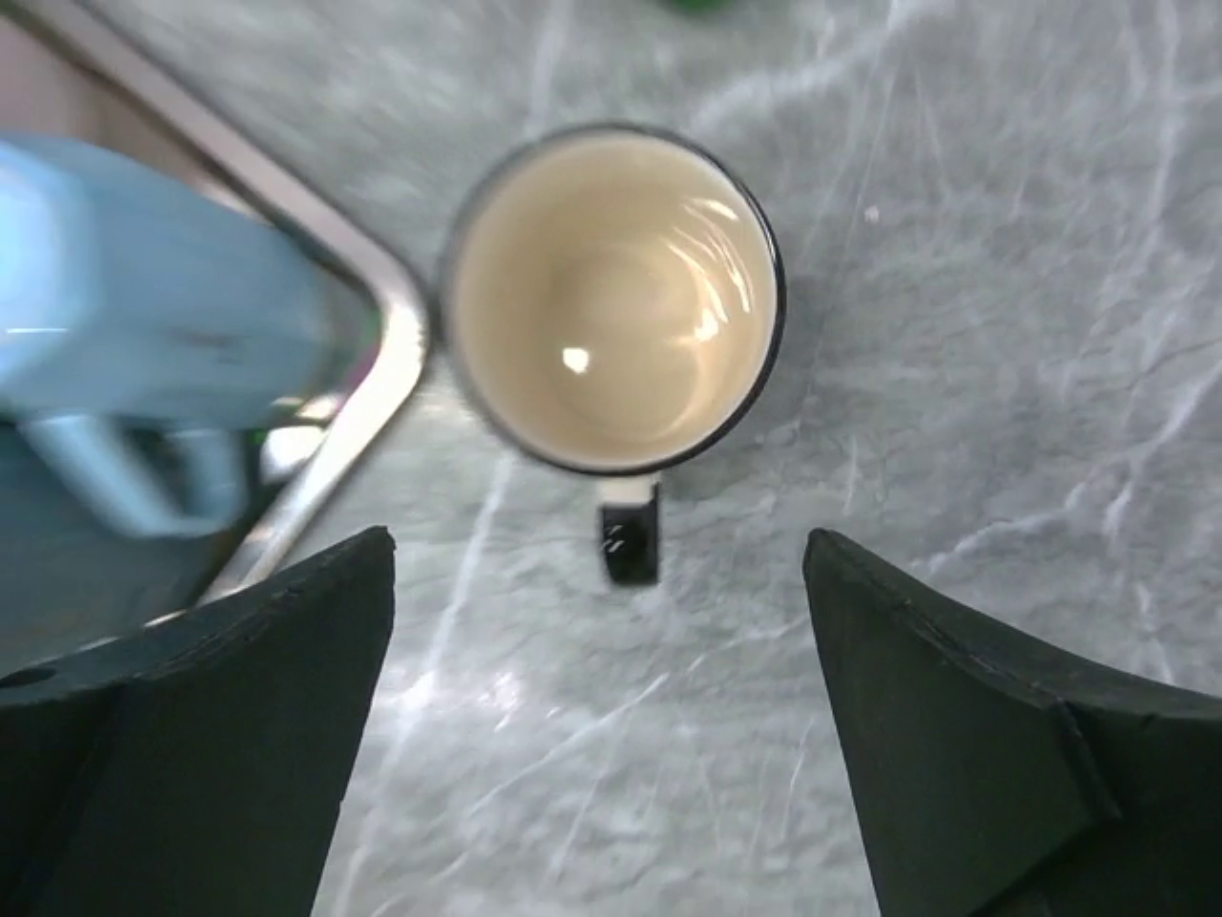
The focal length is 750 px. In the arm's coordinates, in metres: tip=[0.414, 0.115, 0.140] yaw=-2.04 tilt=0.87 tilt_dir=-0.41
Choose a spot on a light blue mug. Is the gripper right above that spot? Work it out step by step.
Light blue mug: pixel (159, 310)
Going straight down, the gripper lands at: (622, 522)
Offset right in the picture ≈ -0.122 m
Offset up in the picture ≈ 0.056 m
Picture right, in the arm's axes = (cos(yaw), sin(yaw)) = (cos(-2.04), sin(-2.04)) = (-0.452, -0.892)
Picture up, in the arm's axes = (-sin(yaw), cos(yaw)) = (0.892, -0.452)
Move = offset right * picture right + offset up * picture up = -0.122 * (-0.452, -0.892) + 0.056 * (0.892, -0.452) = (0.105, 0.084) m
New position = tip + move = (0.414, 0.115) + (0.105, 0.084) = (0.519, 0.199) m
Length of the move = sqrt(0.105^2 + 0.084^2) = 0.134 m
Lined up (within 0.02 m)? 0.134 >= 0.02, so no
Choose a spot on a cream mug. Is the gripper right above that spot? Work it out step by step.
Cream mug: pixel (617, 276)
Going straight down, the gripper lands at: (622, 522)
Offset right in the picture ≈ -0.008 m
Offset up in the picture ≈ 0.082 m
Picture right, in the arm's axes = (cos(yaw), sin(yaw)) = (cos(-2.04), sin(-2.04)) = (-0.452, -0.892)
Picture up, in the arm's axes = (-sin(yaw), cos(yaw)) = (0.892, -0.452)
Move = offset right * picture right + offset up * picture up = -0.008 * (-0.452, -0.892) + 0.082 * (0.892, -0.452) = (0.077, -0.030) m
New position = tip + move = (0.414, 0.115) + (0.077, -0.030) = (0.491, 0.085) m
Length of the move = sqrt(0.077^2 + (-0.030)^2) = 0.083 m
Lined up (within 0.02 m)? 0.083 >= 0.02, so no
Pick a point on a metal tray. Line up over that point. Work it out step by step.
Metal tray: pixel (155, 123)
Going straight down, the gripper lands at: (622, 522)
Offset right in the picture ≈ -0.183 m
Offset up in the picture ≈ 0.143 m
Picture right, in the arm's axes = (cos(yaw), sin(yaw)) = (cos(-2.04), sin(-2.04)) = (-0.452, -0.892)
Picture up, in the arm's axes = (-sin(yaw), cos(yaw)) = (0.892, -0.452)
Move = offset right * picture right + offset up * picture up = -0.183 * (-0.452, -0.892) + 0.143 * (0.892, -0.452) = (0.210, 0.099) m
New position = tip + move = (0.414, 0.115) + (0.210, 0.099) = (0.624, 0.214) m
Length of the move = sqrt(0.210^2 + 0.099^2) = 0.232 m
Lined up before moving (within 0.02 m)? 0.232 >= 0.02, so no
